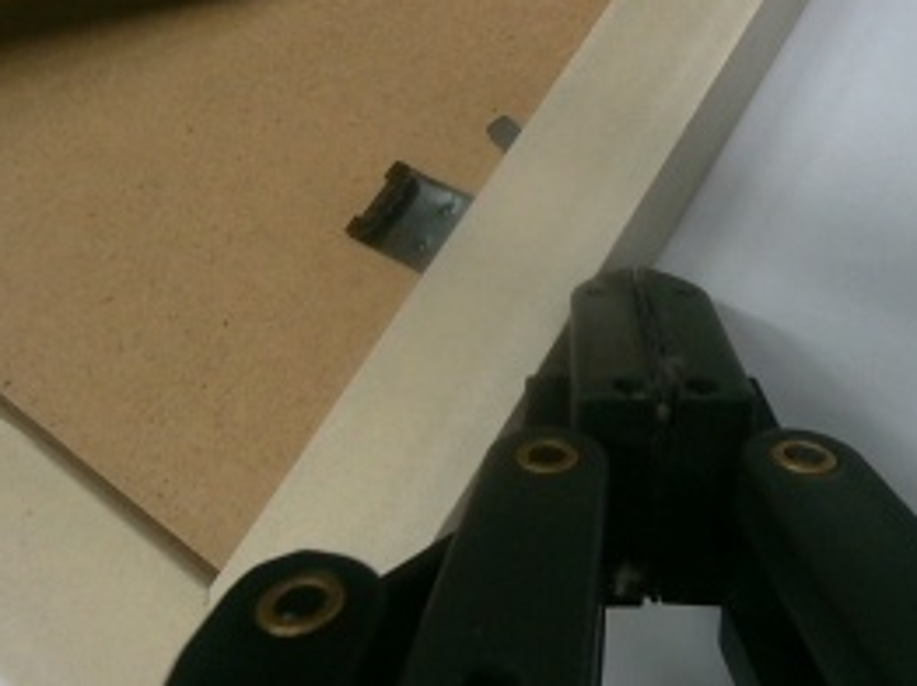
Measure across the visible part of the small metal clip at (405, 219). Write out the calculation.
Physical span ≈ 1.6 cm
Endpoints: (383, 254), (433, 178)
Span in the image = √((433 − 383)² + (254 − 178)²) = 91 px
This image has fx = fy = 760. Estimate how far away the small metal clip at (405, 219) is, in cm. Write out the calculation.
Distance from the camera = focal length × physical span / span in the image = 760 × 1.6 / 91 = 13.4 cm
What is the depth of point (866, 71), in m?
0.13
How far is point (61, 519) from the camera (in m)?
0.12
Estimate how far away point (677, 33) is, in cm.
11.9
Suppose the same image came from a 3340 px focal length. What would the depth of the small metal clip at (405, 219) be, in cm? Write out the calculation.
Distance from the camera = focal length × physical span / span in the image = 3340 × 1.6 / 91 = 58.7 cm
